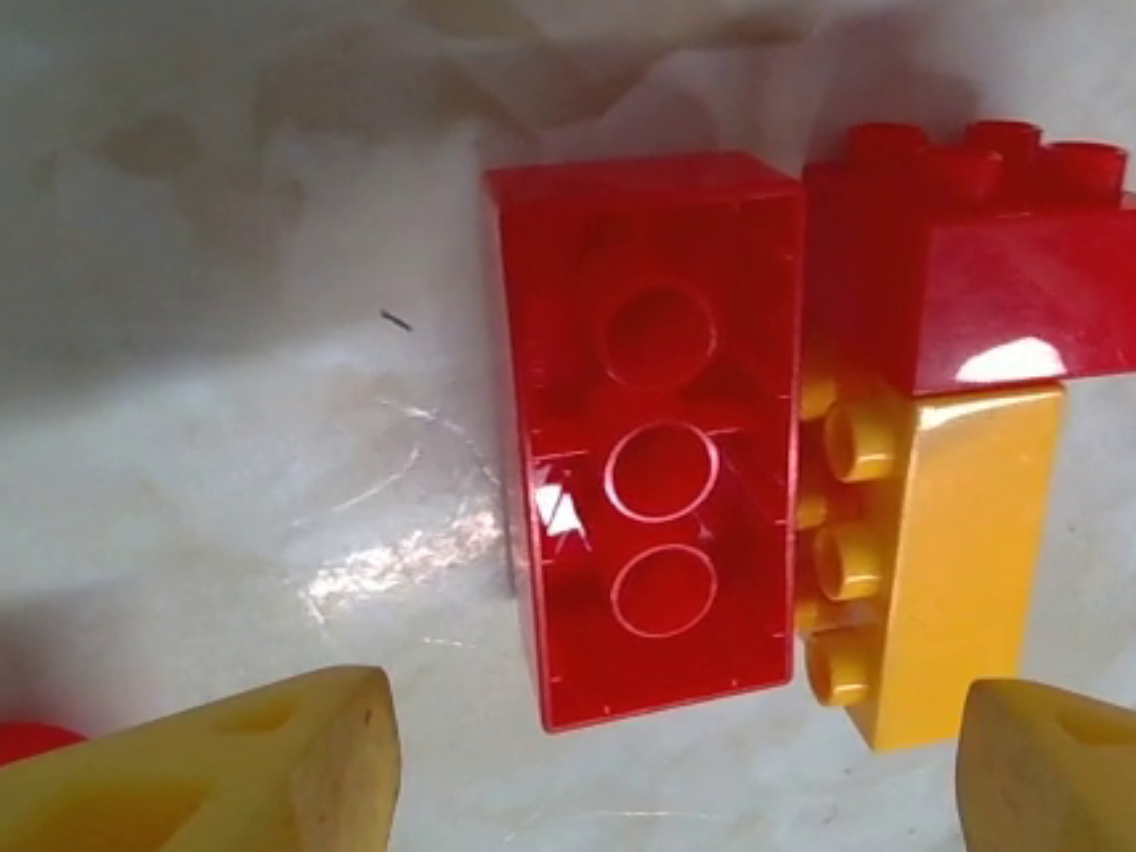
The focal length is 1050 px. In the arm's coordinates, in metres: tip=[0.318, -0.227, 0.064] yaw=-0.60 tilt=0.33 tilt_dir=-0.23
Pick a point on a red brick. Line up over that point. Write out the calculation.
Red brick: pixel (651, 508)
Going straight down, the gripper lands at: (604, 565)
Error right in the image ≈ 0.006 m
Error up in the image ≈ 0.008 m
Image right, in the arm's axes = (cos(yaw), sin(yaw)) = (cos(-0.60), sin(-0.60)) = (0.825, -0.565)
Image up, in the arm's axes = (-sin(yaw), cos(yaw)) = (0.565, 0.825)
Move = error right × image right + error up × image up = 0.006 × (0.825, -0.565) + 0.008 × (0.565, 0.825) = (0.009, 0.003) m
New position = tip + move = (0.318, -0.227) + (0.009, 0.003) = (0.327, -0.224) m
Distance to move = √(0.009² + 0.003²) = 0.009 m
Lined up already (within 0.02 m)? 0.009 < 0.02, so yes
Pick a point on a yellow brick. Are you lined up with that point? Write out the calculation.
Yellow brick: pixel (943, 561)
Going straight down, the gripper lands at: (604, 565)
Error right in the image ≈ 0.037 m
Error up in the image ≈ 0.000 m
Image right, in the arm's axes = (cos(yaw), sin(yaw)) = (cos(-0.60), sin(-0.60)) = (0.825, -0.565)
Image up, in the arm's axes = (-sin(yaw), cos(yaw)) = (0.565, 0.825)
Move = error right × image right + error up × image up = 0.037 × (0.825, -0.565) + 0.000 × (0.565, 0.825) = (0.031, -0.021) m
New position = tip + move = (0.318, -0.227) + (0.031, -0.021) = (0.349, -0.248) m
Distance to move = √(0.031² + (-0.021)²) = 0.037 m
Lined up (within 0.02 m)? 0.037 ≥ 0.02, so no
